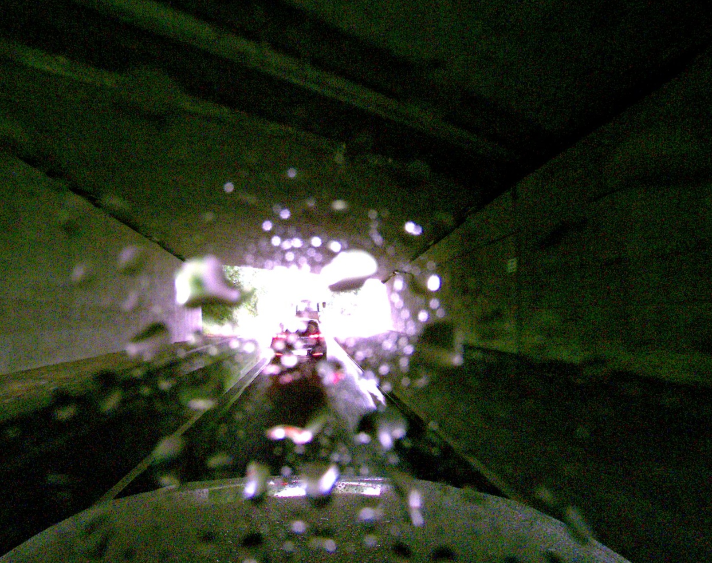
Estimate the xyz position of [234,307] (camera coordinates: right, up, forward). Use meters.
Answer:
(-10.87, -2.25, 36.59)

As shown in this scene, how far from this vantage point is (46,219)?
11.5 meters

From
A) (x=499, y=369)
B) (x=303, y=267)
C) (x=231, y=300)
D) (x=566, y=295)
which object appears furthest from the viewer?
(x=231, y=300)

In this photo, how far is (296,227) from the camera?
20.1 meters

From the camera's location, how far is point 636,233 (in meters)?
9.38

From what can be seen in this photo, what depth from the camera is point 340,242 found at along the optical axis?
76.9ft

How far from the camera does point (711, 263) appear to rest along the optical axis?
25.7 ft

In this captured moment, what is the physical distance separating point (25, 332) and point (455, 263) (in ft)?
53.1

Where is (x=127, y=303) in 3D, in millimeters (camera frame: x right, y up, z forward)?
(-9549, -905, 16728)

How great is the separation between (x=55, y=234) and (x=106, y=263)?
10.5ft

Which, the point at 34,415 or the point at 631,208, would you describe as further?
the point at 631,208

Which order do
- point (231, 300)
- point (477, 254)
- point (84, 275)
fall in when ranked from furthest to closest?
point (231, 300) > point (477, 254) > point (84, 275)

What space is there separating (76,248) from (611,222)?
580 inches

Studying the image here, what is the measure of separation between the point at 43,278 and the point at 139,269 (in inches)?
282

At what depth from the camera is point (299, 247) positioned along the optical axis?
24309mm

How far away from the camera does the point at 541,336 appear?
42.1 ft

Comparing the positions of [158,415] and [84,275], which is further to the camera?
[84,275]

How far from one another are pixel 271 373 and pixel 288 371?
52 centimetres

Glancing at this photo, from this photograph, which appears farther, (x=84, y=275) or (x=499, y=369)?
(x=84, y=275)

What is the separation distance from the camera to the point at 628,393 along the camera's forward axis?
747cm

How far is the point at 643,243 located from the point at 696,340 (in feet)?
6.70

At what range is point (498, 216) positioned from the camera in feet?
50.6

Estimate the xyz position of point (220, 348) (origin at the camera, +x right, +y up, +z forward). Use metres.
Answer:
(-6.63, -3.17, 19.81)
